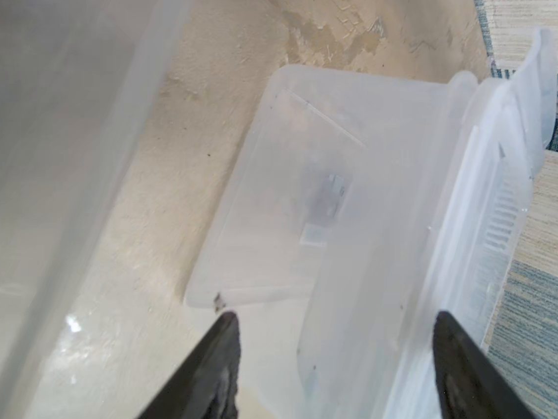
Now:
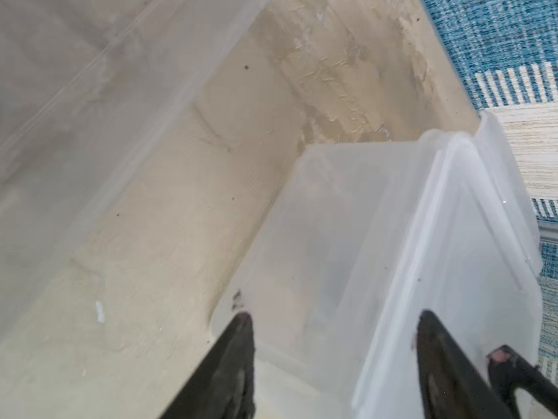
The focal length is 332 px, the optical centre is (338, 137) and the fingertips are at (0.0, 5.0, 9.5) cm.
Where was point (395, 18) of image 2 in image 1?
out of view
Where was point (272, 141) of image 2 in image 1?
[249, 74]
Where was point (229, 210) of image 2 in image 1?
[206, 171]
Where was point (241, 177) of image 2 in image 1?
[215, 128]
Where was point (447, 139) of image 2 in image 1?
[485, 99]
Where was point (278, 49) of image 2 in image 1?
out of view
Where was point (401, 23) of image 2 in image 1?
out of view
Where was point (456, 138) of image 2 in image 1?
[496, 97]
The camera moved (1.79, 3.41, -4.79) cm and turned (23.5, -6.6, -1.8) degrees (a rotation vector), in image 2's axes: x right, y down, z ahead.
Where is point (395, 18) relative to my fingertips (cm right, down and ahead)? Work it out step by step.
Match in image 1: out of view, so can't triangulate
Depth ≈ 30.2 cm
Right of the camera ≈ 5.3 cm
Down from the camera ≈ -10.2 cm
Offset = (right, down, depth) − fingertips = (5.3, -10.2, 30.2) − (0.0, 5.0, 9.5) = (5.3, -15.2, 20.7) cm
Would closing now pinch that exact spot? no
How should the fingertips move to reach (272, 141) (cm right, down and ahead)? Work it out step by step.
Match in image 1: (249, 74)
Lens distortion: small
Corrected for the turn = (249, 74) rotated by (-23.5, 6.6, 1.8) degrees = (289, 210)
Disparity in y = 210 − 141 = 69 px
Pixels from centre = 210 − 137 = 73 px
Depth = (focal length × move down − pixels from centre × move ahead) ÷ disparity = (332 × 3.41 − 73 × (-4.79)) ÷ 69 = (1132.12 − (-349.67)) ÷ 69 = 1481.79 ÷ 69 = 21.5 cm
Right of the camera = (x − centre x) × depth ÷ focal length = (272 − 338) × 21.5 ÷ 332 = -4.3 cm
Down from the camera = (y − centre y) × depth ÷ focal length = (141 − 137) × 21.5 ÷ 332 = 0.3 cm
Offset = (right, down, depth) − fingertips = (-4.3, 0.3, 21.5) − (0.0, 5.0, 9.5) = (-4.3, -4.7, 12.0) cm
Would closing now pinch that exact spot? no
